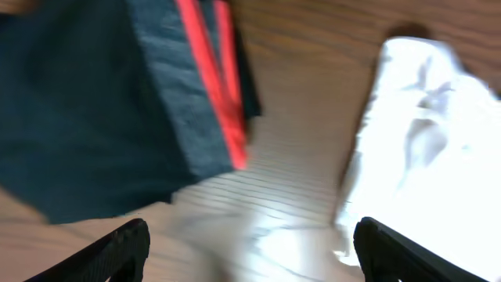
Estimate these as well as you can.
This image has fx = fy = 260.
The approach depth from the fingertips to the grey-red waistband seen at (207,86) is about 5in.
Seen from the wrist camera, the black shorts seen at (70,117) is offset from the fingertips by 5in to the left.
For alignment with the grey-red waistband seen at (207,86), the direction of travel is left.
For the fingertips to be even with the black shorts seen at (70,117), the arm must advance 4in.
